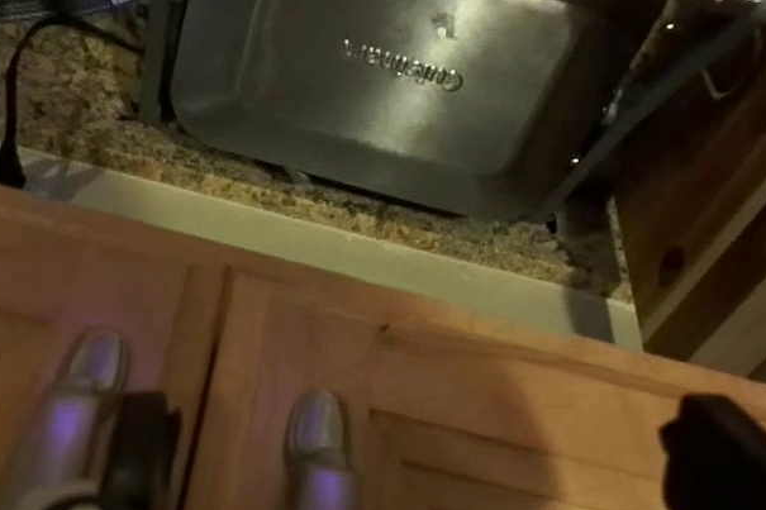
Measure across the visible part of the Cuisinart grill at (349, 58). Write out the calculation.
Real size ~ 35.9 cm
Edge pixels: (144, 58), (717, 58)
Size in pixels = 717 - 144 = 573 px
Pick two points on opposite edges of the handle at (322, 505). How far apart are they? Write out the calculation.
Real size ~ 1.4 cm
Edge pixels: (293, 506), (358, 505)
Size in pixels = sqrt((358 - 293)**2 + (506 - 505)**2) = 65 px
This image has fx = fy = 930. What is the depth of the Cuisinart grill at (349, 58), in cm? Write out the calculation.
Depth = focal length * real size / size in pixels = 930 * 35.9 / 573 = 58.3 cm
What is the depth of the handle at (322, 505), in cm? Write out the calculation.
Depth = focal length * real size / size in pixels = 930 * 1.4 / 65 = 20.0 cm
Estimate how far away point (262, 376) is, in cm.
22.6
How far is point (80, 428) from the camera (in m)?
0.184
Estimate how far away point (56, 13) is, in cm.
62.4
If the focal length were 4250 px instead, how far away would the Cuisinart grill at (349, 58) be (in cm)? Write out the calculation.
Depth = focal length * real size / size in pixels = 4250 * 35.9 / 573 = 266.3 cm
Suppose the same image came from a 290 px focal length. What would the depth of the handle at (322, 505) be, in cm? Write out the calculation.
Depth = focal length * real size / size in pixels = 290 * 1.4 / 65 = 6.2 cm
